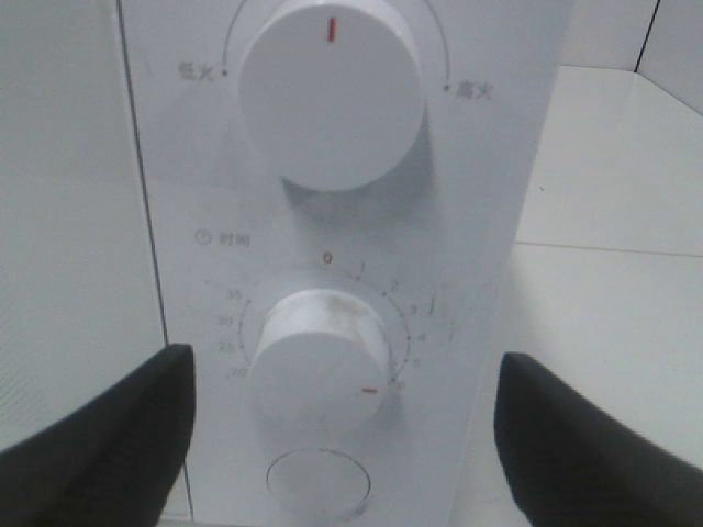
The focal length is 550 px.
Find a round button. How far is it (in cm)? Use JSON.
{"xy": [333, 98], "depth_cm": 10.4}
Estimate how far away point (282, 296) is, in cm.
14.8
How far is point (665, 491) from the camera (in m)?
0.068
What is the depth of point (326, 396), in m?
0.146
